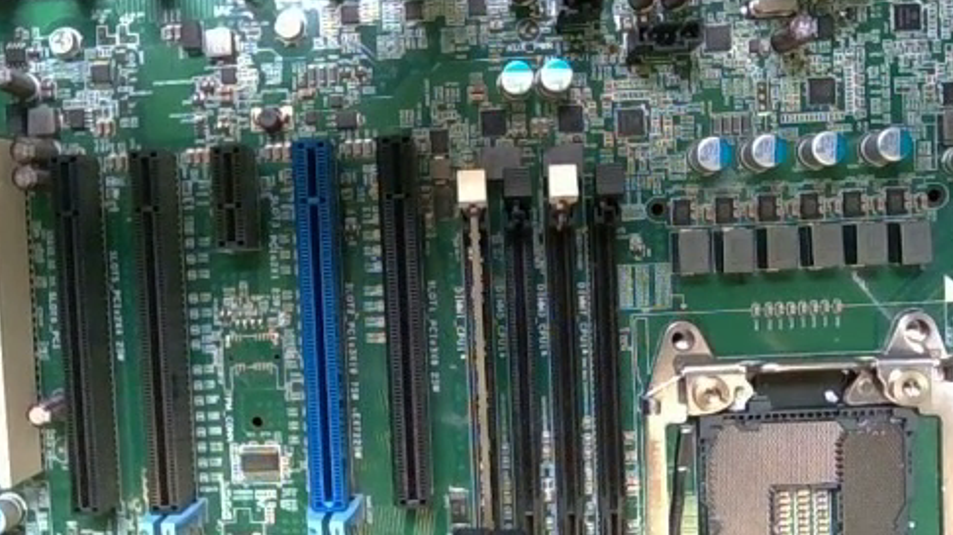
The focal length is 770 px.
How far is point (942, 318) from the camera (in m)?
0.18
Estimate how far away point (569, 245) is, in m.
0.19
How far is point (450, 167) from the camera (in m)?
0.19
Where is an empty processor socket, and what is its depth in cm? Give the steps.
Location: (806, 520)
Opposite edges: (707, 528), (907, 525)
Size in pixels = sqrt((907 - 707)^2 + (528 - 525)^2) = 200 px
Physical size: about 4.8 cm
Depth = focal length * physical size / size in pixels = 770 * 4.8 / 200 = 18.5 cm
